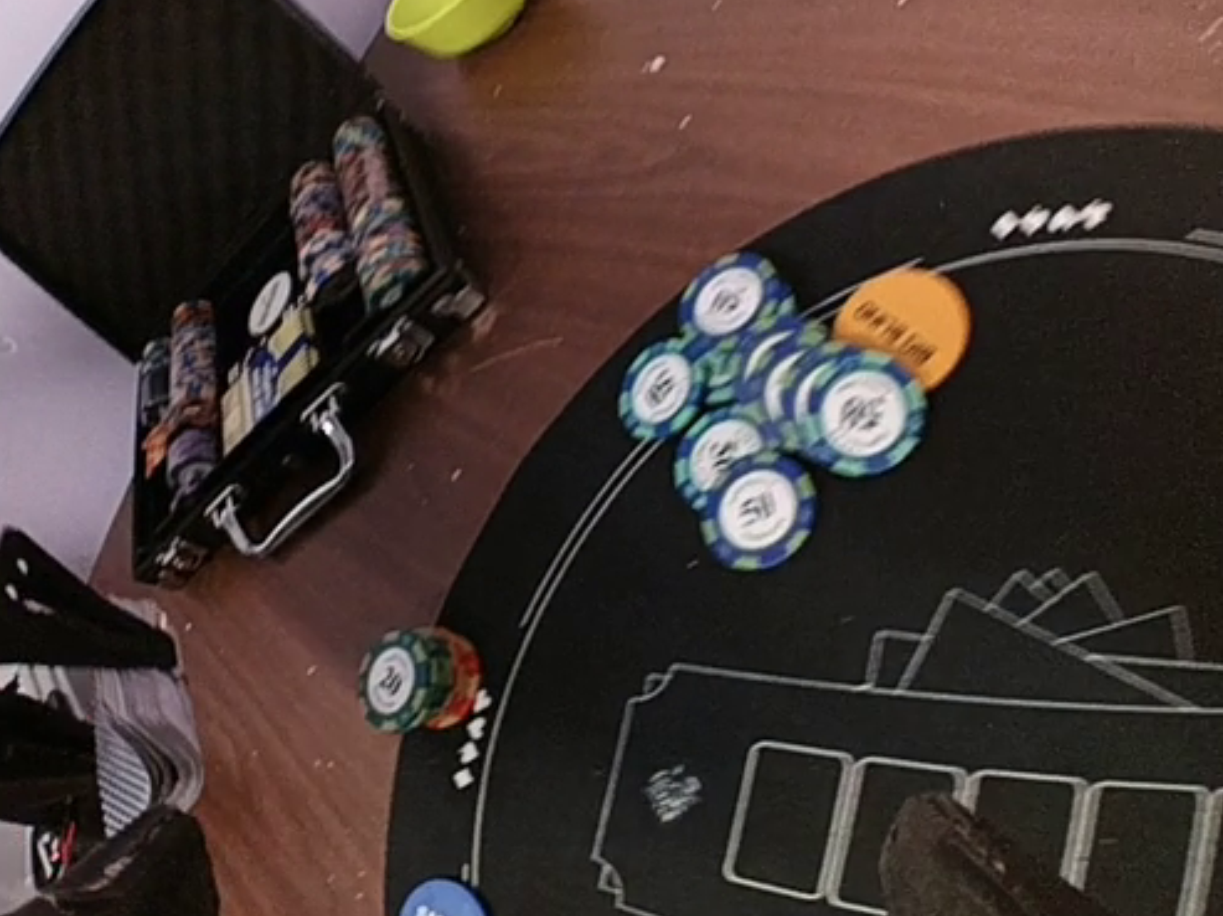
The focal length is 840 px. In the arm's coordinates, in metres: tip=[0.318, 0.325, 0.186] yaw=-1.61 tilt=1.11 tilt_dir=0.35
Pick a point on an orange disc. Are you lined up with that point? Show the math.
Orange disc: at (911, 311)
Where the gripper would land, going straight down: (902, 848)
Error right in the image: about 0.040 m
Error up in the image: about 0.167 m
Image right, in the arm's axes = (cos(yaw), sin(yaw)) = (cos(-1.61), sin(-1.61)) = (-0.039, -0.999)
Image up, in the arm's axes = (-sin(yaw), cos(yaw)) = (0.999, -0.039)
Move = error right * image right + error up * image up = 0.040 * (-0.039, -0.999) + 0.167 * (0.999, -0.039) = (0.165, -0.046) m
New position = tip + move = (0.318, 0.325) + (0.165, -0.046) = (0.483, 0.279) m
Distance to move = sqrt(0.165^2 + (-0.046)^2) = 0.171 m
Lined up (within 0.02 m)? 0.171 >= 0.02, so no
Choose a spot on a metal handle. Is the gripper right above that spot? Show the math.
Metal handle: at (321, 415)
Where the gripper would land, going straight down: (902, 848)
Error right in the image: about -0.247 m
Error up in the image: about 0.229 m
Image right, in the arm's axes = (cos(yaw), sin(yaw)) = (cos(-1.61), sin(-1.61)) = (-0.039, -0.999)
Image up, in the arm's axes = (-sin(yaw), cos(yaw)) = (0.999, -0.039)
Move = error right * image right + error up * image up = -0.247 * (-0.039, -0.999) + 0.229 * (0.999, -0.039) = (0.238, 0.238) m
New position = tip + move = (0.318, 0.325) + (0.238, 0.238) = (0.556, 0.563) m
Distance to move = sqrt(0.238^2 + 0.238^2) = 0.337 m
Lined up (within 0.02 m)? 0.337 >= 0.02, so no
